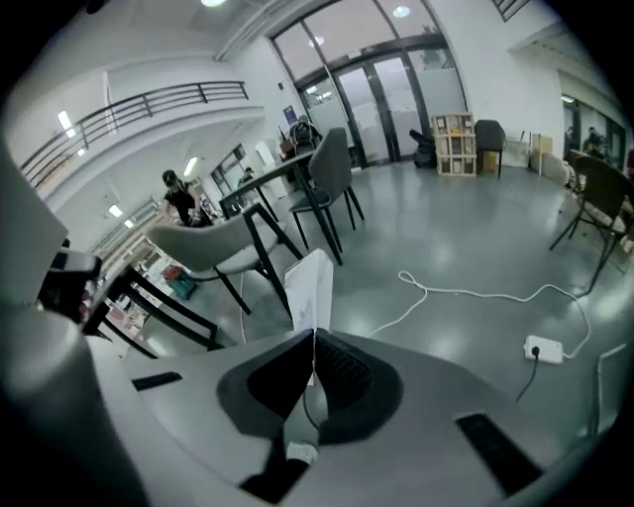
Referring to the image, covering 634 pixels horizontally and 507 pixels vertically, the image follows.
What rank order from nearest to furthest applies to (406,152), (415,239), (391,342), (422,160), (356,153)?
(391,342) → (415,239) → (422,160) → (406,152) → (356,153)

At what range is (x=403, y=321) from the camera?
592 millimetres

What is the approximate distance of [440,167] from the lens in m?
1.616

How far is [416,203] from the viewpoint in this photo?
1.317 m

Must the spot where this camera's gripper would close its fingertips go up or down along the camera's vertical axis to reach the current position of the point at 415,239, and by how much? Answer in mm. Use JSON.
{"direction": "up", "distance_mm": 181}

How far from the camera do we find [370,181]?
7.636 ft

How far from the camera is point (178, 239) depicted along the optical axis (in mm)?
383

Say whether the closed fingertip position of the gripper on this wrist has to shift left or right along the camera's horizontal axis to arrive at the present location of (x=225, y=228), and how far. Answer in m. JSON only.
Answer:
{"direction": "left", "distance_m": 0.299}

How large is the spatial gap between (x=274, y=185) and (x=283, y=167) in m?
3.723

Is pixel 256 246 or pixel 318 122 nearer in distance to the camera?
pixel 256 246

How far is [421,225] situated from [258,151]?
14.290 feet

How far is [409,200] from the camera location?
1410 millimetres

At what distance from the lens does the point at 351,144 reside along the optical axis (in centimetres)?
304.3

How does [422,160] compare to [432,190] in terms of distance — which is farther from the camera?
[422,160]

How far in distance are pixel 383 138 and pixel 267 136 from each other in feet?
9.843

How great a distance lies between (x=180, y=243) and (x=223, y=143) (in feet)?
18.981

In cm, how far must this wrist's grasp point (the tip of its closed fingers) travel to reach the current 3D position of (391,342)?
62.8

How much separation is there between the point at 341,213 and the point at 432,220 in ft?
3.164

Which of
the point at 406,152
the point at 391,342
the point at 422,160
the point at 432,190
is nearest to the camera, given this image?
the point at 391,342

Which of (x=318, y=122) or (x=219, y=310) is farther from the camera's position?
(x=318, y=122)

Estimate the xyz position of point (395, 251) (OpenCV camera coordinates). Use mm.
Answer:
(541, -40, 943)

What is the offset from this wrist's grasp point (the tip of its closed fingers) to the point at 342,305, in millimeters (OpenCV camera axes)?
(152, 212, 681)

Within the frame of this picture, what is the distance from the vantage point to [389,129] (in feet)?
8.048

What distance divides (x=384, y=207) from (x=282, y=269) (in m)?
1.218

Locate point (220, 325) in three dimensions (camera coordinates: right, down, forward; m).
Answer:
(-0.751, 0.540, 1.008)

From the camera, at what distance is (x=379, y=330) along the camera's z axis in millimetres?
606

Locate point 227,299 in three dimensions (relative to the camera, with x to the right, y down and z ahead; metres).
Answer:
(-0.820, 0.397, 1.251)
